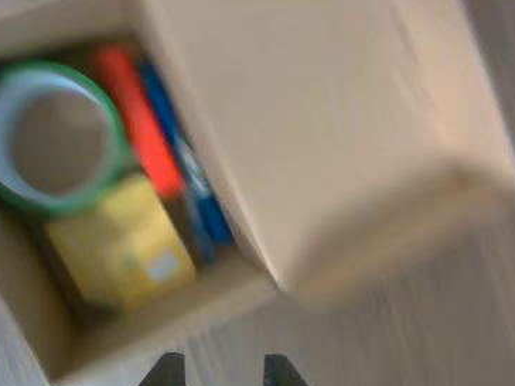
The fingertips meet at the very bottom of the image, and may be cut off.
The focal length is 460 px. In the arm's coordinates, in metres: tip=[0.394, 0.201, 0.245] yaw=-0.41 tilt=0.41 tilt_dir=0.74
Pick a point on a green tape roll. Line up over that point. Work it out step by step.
Green tape roll: at (30, 79)
Where the gripper would land: (170, 234)
Offset right in the image ≈ -0.087 m
Offset up in the image ≈ 0.101 m
Image right, in the arm's axes = (cos(yaw), sin(yaw)) = (cos(-0.41), sin(-0.41)) = (0.917, -0.399)
Image up, in the arm's axes = (-sin(yaw), cos(yaw)) = (0.399, 0.917)
Move = offset right × image right + offset up × image up = -0.087 × (0.917, -0.399) + 0.101 × (0.399, 0.917) = (-0.039, 0.127) m
Target = tip + move = (0.394, 0.201) + (-0.039, 0.127) = (0.355, 0.328) m
Distance to move = √((-0.039)² + 0.127²) = 0.133 m
Lined up to begin with (within 0.02 m)? 0.133 ≥ 0.02, so no
